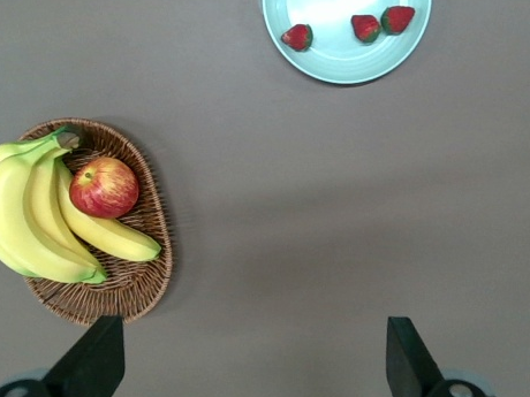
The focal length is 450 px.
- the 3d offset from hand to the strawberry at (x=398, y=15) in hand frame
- The move is 14.1 centimeters right, 19.6 centimeters up and 37.1 centimeters forward.
